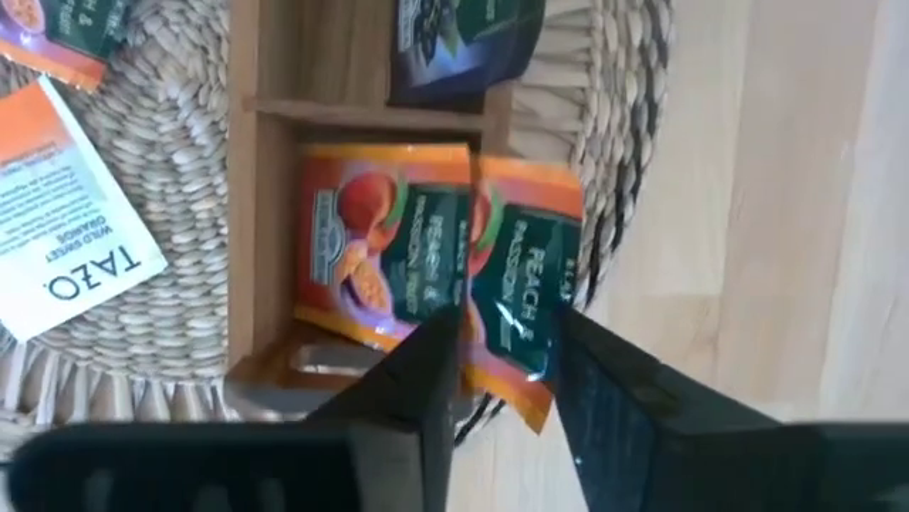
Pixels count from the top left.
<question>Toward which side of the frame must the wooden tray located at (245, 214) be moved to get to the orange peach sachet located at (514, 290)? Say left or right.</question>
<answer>right</answer>
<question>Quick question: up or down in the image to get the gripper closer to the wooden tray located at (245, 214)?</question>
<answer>up</answer>
